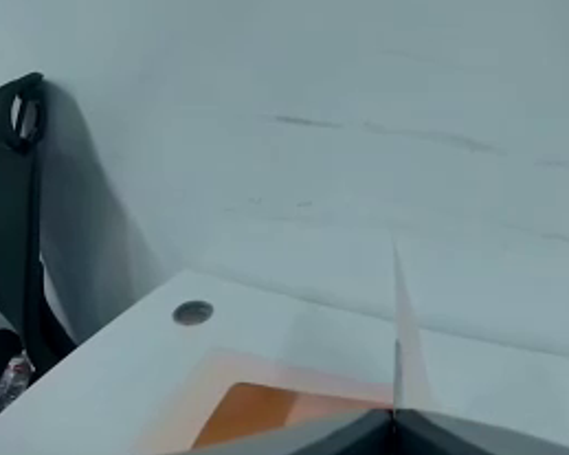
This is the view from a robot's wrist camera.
Need depth of the spot at (433, 7) from the camera.
=> About 0.360 meters.
How far is the spot at (337, 71) to the spot at (471, 40)?
=> Just about 0.189 meters.
Tell me which of the spot at (337, 71) and the spot at (471, 40) is more distant from the lens.
=> The spot at (337, 71) is further.
How far does the camera sit from the spot at (449, 374)?
=> Approximately 0.411 meters.
How far away from the viewer does the spot at (117, 282) sit?
=> That's 0.870 meters.
How much distance separates the camera from the spot at (510, 135)?
=> Roughly 0.362 meters from the viewpoint.
Camera-to-spot at (526, 390) range?
=> 0.359 meters, roughly.
Kindly provide the distance between the spot at (449, 374) and the spot at (526, 390).
=> Looks like 0.121 meters.
